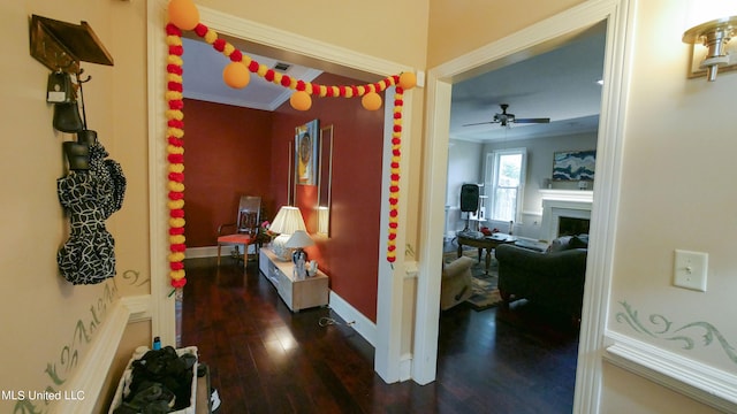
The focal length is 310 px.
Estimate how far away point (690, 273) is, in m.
1.012
